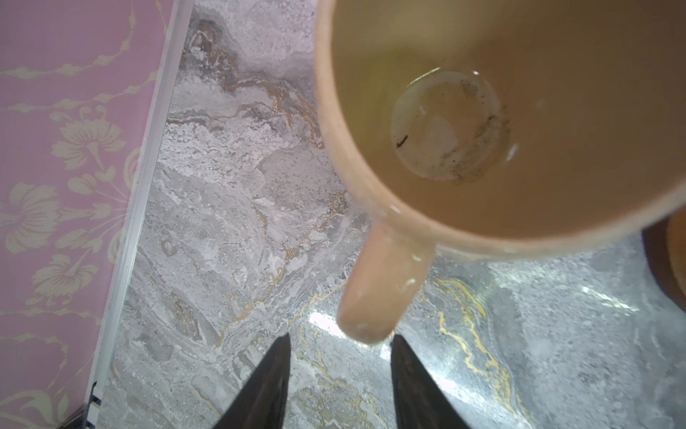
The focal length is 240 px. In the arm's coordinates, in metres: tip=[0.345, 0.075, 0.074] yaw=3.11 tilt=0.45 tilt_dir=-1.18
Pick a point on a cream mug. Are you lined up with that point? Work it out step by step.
Cream mug: at (465, 131)
Going straight down, the gripper lands at: (356, 288)
Offset right in the picture ≈ 0.058 m
Offset up in the picture ≈ 0.087 m
Picture right, in the arm's axes = (cos(yaw), sin(yaw)) = (cos(3.11), sin(3.11)) = (-1.000, 0.032)
Picture up, in the arm's axes = (-sin(yaw), cos(yaw)) = (-0.032, -1.000)
Move = offset right × picture right + offset up × picture up = 0.058 × (-1.000, 0.032) + 0.087 × (-0.032, -1.000) = (-0.061, -0.085) m
Goal = tip + move = (0.345, 0.075) + (-0.061, -0.085) = (0.284, -0.010) m
Length of the move = √((-0.061)² + (-0.085)²) = 0.105 m
Lined up (within 0.02 m)? 0.105 ≥ 0.02, so no
